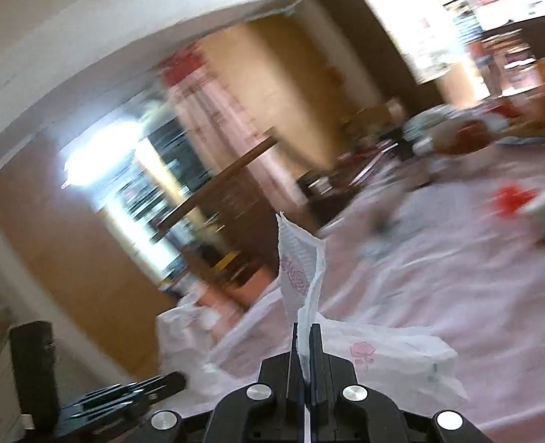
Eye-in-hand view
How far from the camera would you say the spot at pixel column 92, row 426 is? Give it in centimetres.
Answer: Estimated at 15 centimetres.
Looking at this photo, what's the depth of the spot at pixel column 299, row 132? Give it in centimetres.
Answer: Maybe 218 centimetres.
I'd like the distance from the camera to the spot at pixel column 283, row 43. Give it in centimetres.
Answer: 218 centimetres, roughly.
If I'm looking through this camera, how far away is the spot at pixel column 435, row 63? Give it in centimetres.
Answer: Roughly 229 centimetres from the viewpoint.
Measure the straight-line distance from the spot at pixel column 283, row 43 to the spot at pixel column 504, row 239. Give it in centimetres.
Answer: About 242 centimetres, straight-line.
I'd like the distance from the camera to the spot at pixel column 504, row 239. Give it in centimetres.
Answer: Somewhere near 26 centimetres.
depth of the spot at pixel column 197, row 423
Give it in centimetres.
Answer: It's 7 centimetres away.
